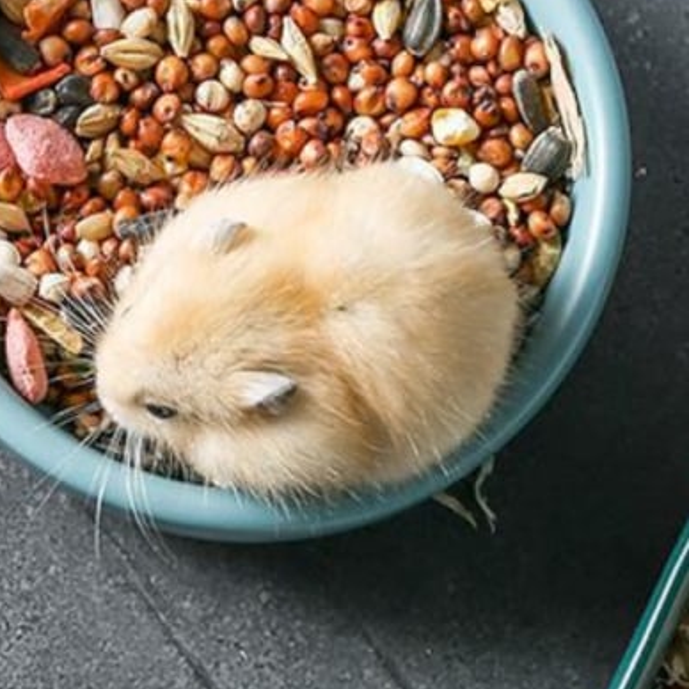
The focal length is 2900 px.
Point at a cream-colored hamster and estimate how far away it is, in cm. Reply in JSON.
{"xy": [313, 331], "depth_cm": 42.3}
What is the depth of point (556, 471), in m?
0.502
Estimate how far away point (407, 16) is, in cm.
47.7
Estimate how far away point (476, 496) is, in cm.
49.8
